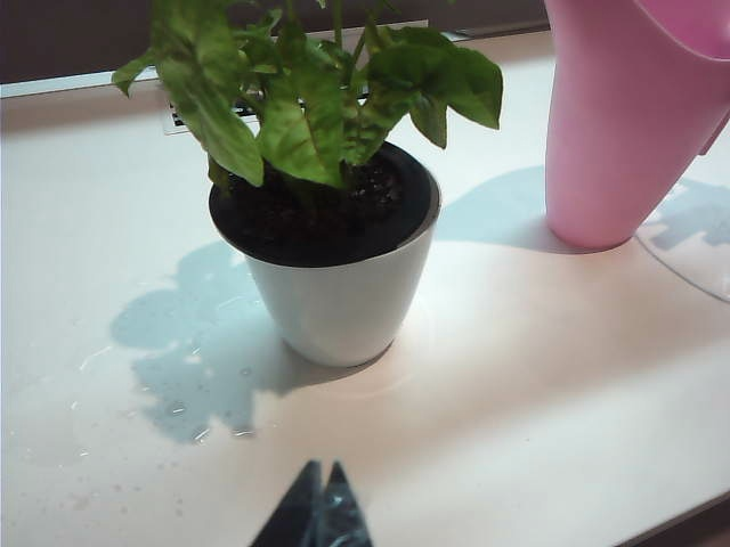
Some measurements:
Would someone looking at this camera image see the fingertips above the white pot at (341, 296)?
Nope.
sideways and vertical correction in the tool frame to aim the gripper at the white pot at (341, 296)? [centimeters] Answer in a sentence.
Move the gripper 1.2 cm left and 7.5 cm down.
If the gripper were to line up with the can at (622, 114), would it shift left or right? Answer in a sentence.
The answer is right.
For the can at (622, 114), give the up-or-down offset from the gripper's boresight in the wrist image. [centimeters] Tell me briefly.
0.1 cm up relative to the gripper axis.
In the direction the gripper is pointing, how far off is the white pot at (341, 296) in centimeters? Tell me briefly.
18.8 cm along the approach axis.
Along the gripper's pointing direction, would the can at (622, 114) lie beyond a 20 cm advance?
Yep
